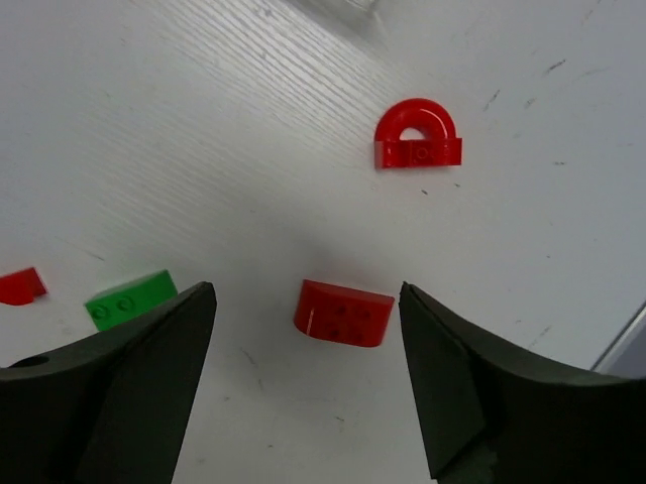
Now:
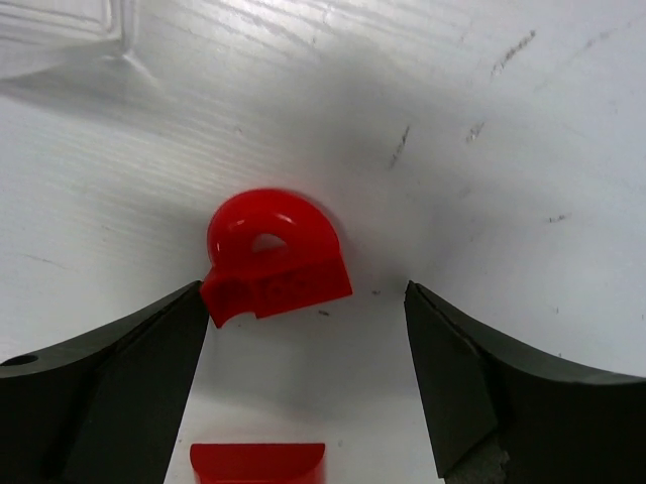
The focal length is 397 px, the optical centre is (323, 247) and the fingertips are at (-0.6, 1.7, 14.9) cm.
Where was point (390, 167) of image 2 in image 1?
[484, 109]
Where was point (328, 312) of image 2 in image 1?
[427, 192]
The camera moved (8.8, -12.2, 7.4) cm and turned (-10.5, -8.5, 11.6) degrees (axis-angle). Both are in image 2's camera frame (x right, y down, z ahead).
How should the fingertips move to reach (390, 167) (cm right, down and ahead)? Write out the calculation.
In image 1: (484, 109)
Lens distortion: small
Without the rotation = (484, 109) rotated by (10.5, 8.5, -11.6) degrees = (532, -36)
Parallax in y = -36 − 167 = -203 px
Pixels from centre = -36 − 247 = -283 px
Depth = (focal length × move down − pixels from centre × move ahead) ÷ parallax = (397 × (-12.2) − (-283) × 7.4) ÷ (-203) = (-4843.4 − (-2094.2)) ÷ (-203) = -2749.2 ÷ (-203) = 13.5 cm
Right of the camera = (x − centre x) × depth ÷ focal length = (390 − 323) × 13.5 ÷ 397 = 2.3 cm
Down from the camera = (y − centre y) × depth ÷ focal length = (167 − 247) × 13.5 ÷ 397 = -2.7 cm
From the fingertips = (right, down, depth) − fingertips = (2.3, -2.7, 13.5) − (-0.6, 1.7, 14.9) = (2.9, -4.4, -1.4) cm
Between the fingers? no
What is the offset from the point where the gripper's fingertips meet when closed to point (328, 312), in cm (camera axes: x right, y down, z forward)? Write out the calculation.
In image 1: (427, 192)
Lens distortion: small
Without the rotation = (427, 192) rotated by (10.5, 8.5, -11.6) degrees = (477, 82)
Parallax in y = 82 − 312 = -230 px
Pixels from centre = 82 − 247 = -165 px
Depth = (focal length × move down − pixels from centre × move ahead) ÷ parallax = (397 × (-12.2) − (-165) × 7.4) ÷ (-230) = (-4843.4 − (-1221)) ÷ (-230) = -3622.4 ÷ (-230) = 15.7 cm
Right of the camera = (x − centre x) × depth ÷ focal length = (328 − 323) × 15.7 ÷ 397 = 0.2 cm
Down from the camera = (y − centre y) × depth ÷ focal length = (312 − 247) × 15.7 ÷ 397 = 2.6 cm
From the fingertips = (right, down, depth) − fingertips = (0.2, 2.6, 15.7) − (-0.6, 1.7, 14.9) = (0.8, 0.9, 0.8) cm
Between the fingers? maybe
